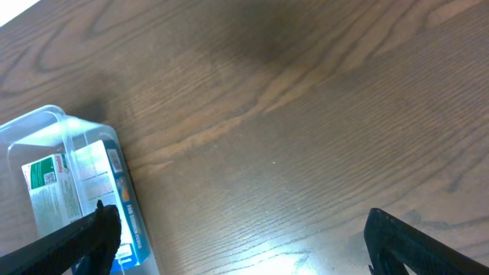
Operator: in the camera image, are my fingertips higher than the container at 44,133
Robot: no
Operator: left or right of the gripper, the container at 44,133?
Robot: left
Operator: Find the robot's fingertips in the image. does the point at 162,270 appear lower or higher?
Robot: lower
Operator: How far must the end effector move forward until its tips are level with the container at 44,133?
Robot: 9 inches
